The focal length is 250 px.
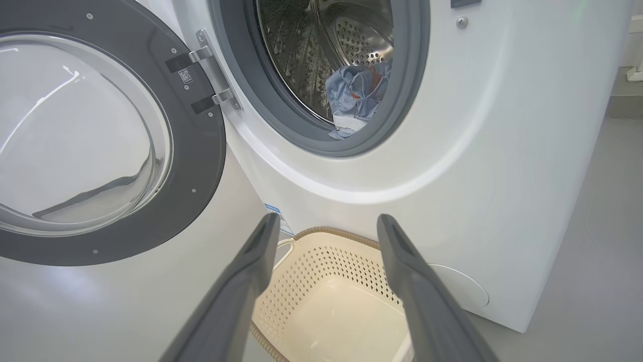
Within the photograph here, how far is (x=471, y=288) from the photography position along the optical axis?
1.203 feet

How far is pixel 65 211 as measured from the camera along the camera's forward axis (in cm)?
38.8

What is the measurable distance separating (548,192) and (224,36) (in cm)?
46.5

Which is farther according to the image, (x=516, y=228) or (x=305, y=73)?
(x=305, y=73)

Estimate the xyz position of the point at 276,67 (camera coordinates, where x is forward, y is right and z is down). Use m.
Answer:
(0.470, -0.082, -0.257)

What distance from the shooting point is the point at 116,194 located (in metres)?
0.421

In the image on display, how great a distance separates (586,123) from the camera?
0.170 meters

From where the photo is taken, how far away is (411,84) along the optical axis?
252 mm

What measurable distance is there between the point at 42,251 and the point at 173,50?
1.323 ft

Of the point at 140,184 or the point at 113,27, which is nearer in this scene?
the point at 113,27

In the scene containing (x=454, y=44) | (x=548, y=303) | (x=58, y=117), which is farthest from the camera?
(x=548, y=303)

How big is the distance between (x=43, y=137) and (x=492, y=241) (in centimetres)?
60.8

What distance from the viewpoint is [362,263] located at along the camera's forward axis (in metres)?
0.496

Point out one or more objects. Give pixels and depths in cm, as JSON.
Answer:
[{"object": "clothes", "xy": [356, 97], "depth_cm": 37.9}]

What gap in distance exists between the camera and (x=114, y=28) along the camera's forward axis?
1.135 ft

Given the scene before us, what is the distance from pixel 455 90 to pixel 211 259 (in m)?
0.785

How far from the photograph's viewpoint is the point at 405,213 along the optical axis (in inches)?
13.86

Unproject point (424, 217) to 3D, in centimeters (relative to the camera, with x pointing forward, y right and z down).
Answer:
(33.5, 14.4, 2.2)
